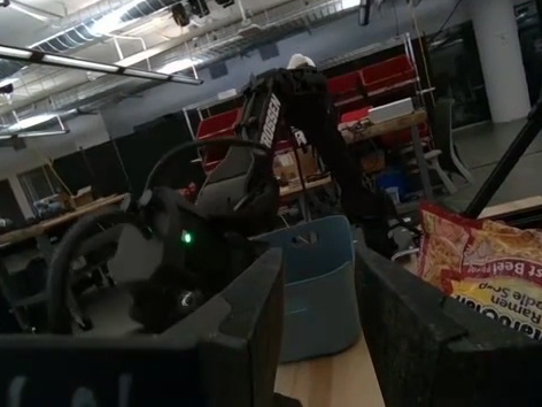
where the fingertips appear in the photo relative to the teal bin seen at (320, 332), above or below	above
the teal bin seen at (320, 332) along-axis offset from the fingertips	0.30 meters
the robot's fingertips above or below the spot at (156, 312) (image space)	above
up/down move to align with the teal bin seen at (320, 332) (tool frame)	down 0.27 meters
